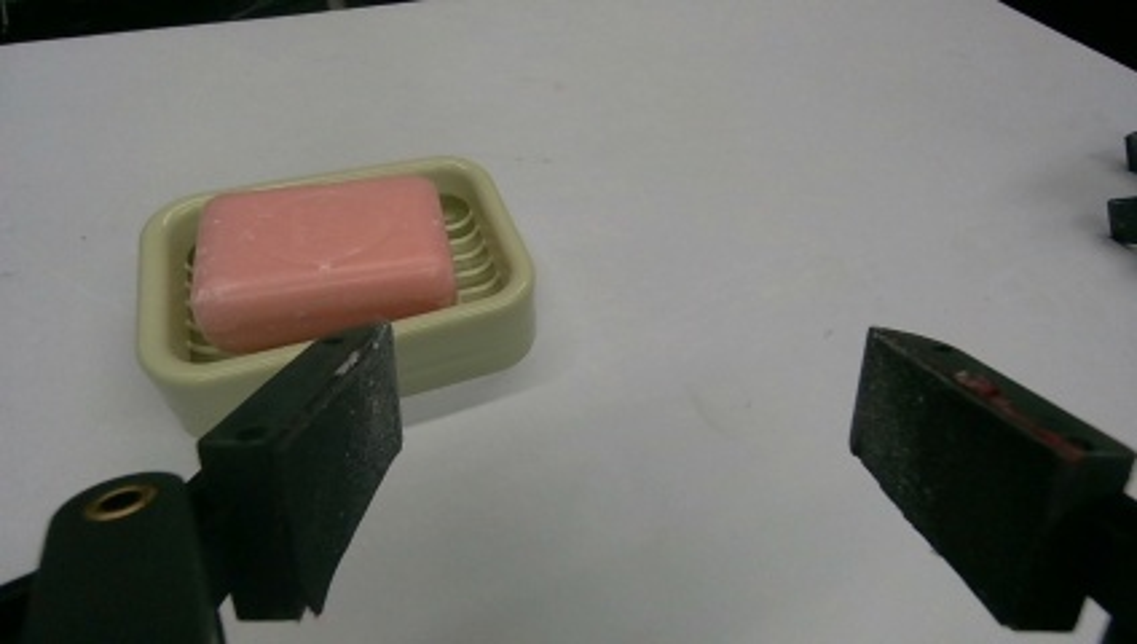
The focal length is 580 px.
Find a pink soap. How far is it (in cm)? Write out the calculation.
Location: (320, 258)
Endpoints: (193, 279), (445, 243)
Size in the image = √((445 − 193)² + (279 − 243)²) = 255 px
Physical size ≈ 7.4 cm
Distance from the camera = focal length × physical size ÷ size in the image = 580 × 7.4 ÷ 255 = 16.8 cm
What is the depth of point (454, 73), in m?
0.332
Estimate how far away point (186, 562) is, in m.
0.053
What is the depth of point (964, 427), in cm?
7.3
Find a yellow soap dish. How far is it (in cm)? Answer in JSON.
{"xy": [462, 342], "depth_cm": 19.2}
